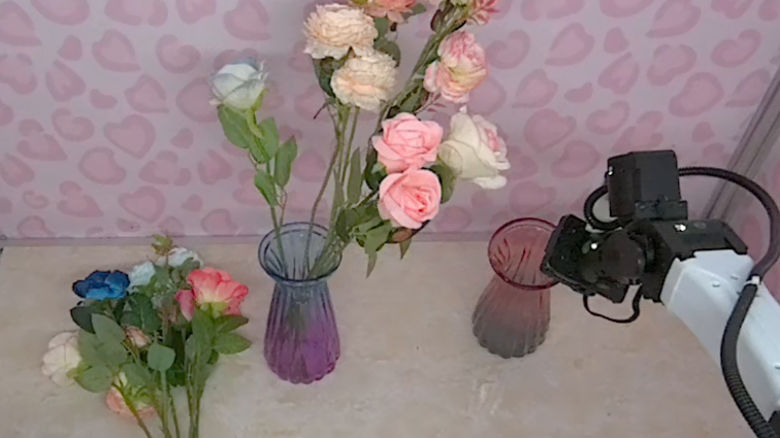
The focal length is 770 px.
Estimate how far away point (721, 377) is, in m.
0.52
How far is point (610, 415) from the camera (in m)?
1.03
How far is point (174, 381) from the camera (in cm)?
102.6
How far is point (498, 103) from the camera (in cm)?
108.6
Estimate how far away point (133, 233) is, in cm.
125.3
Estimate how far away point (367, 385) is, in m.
1.06
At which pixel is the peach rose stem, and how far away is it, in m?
(343, 44), 0.786 m
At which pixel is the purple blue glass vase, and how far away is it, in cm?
(302, 257), 96.1 cm
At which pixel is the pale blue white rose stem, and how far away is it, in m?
(238, 90), 0.849 m
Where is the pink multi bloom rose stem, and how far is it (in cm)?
(453, 65), 76.7 cm
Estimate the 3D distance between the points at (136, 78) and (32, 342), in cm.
40.6
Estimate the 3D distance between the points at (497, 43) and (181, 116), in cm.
44.4
